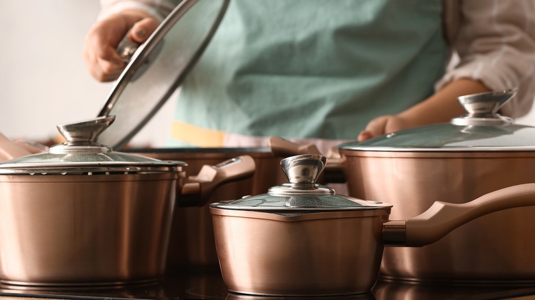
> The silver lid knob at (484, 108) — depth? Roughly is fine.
Approximately 106 centimeters.
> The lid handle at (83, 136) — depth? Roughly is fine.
Approximately 101 centimeters.
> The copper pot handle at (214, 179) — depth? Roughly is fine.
Approximately 105 centimeters.
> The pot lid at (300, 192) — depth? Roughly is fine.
Approximately 91 centimeters.
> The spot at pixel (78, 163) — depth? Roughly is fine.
Approximately 94 centimeters.
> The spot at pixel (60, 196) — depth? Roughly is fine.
Approximately 94 centimeters.
